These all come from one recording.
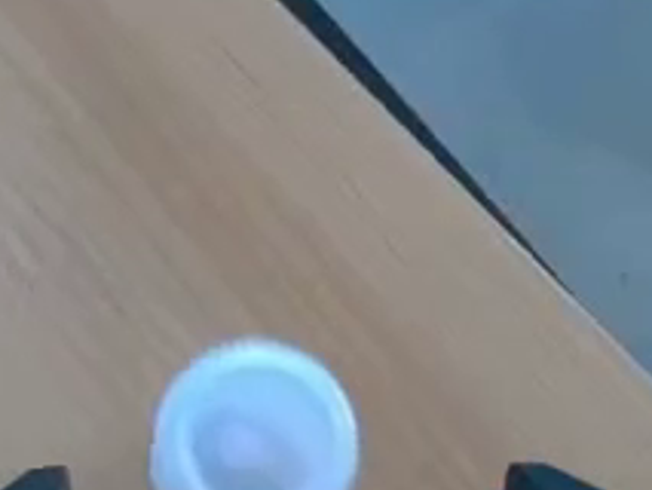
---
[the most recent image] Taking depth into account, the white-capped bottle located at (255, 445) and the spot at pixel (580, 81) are 131.3 cm apart.
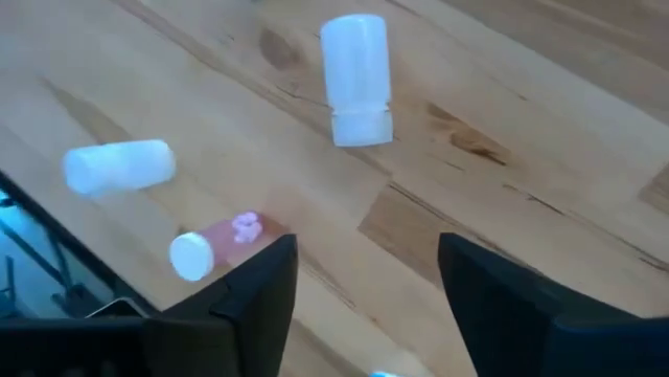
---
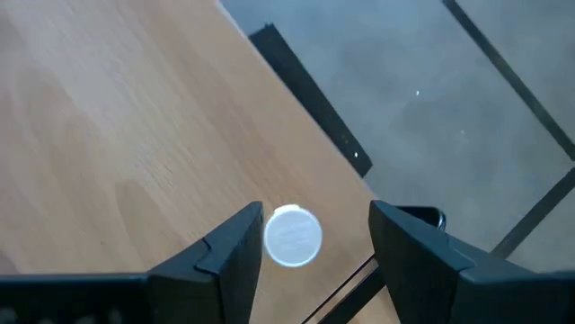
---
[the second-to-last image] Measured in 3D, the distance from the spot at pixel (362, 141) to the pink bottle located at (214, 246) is 10.1 cm.
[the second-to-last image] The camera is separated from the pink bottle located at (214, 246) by 19.2 cm.
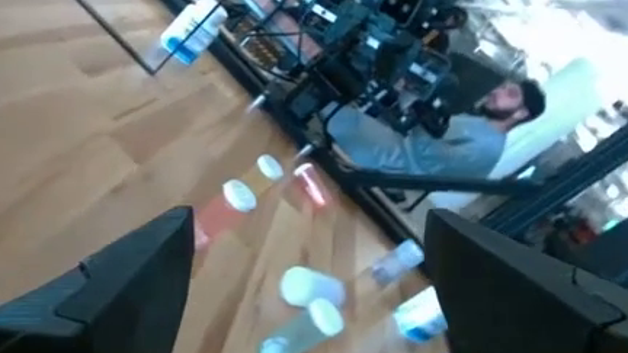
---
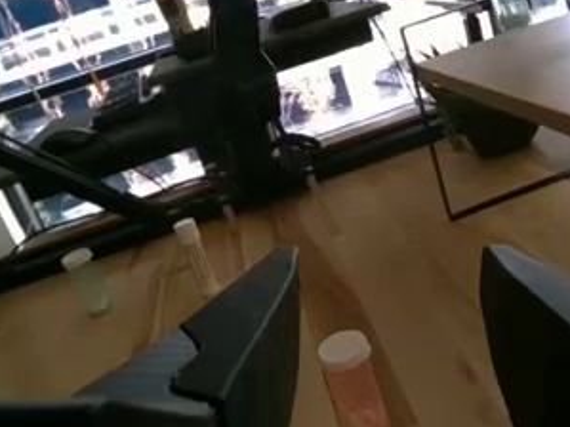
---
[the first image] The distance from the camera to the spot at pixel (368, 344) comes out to 22.7 cm.
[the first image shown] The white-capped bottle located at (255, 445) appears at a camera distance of 14.9 cm.
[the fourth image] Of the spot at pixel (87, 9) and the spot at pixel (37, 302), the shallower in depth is the spot at pixel (37, 302).
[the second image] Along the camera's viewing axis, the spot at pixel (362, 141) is 17.3 cm out.
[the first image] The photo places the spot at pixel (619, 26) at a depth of 143.2 cm.
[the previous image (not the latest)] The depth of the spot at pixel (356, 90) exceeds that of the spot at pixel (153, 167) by 32.4 cm.
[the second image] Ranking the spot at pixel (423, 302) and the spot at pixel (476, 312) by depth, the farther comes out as the spot at pixel (423, 302).
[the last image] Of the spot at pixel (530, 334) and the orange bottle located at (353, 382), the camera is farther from the orange bottle located at (353, 382).
